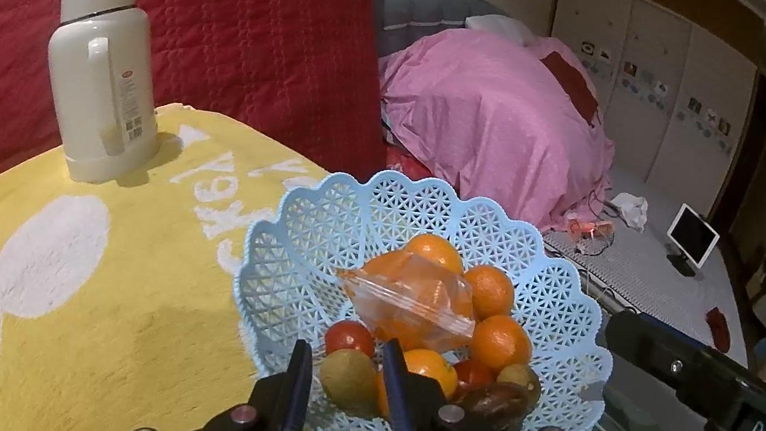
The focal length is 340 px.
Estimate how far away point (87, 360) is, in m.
0.15
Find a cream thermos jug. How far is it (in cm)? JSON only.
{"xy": [99, 71], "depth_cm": 20.3}
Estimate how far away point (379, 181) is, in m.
0.24
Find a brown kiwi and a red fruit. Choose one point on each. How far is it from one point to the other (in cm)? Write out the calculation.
Brown kiwi: pixel (350, 380), depth ≈ 14.0 cm
Red fruit: pixel (348, 338), depth ≈ 16.6 cm
Difference in the image plane ≈ 1.3 cm
Depth difference = 16.6 − 14.0 = 2.6 cm
Distance = √(difference in the image plane² + depth difference²) = √(1.3² + 2.6²) = 2.9 cm
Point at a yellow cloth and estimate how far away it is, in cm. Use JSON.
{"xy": [75, 340], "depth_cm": 16.2}
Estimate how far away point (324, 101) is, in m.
0.98
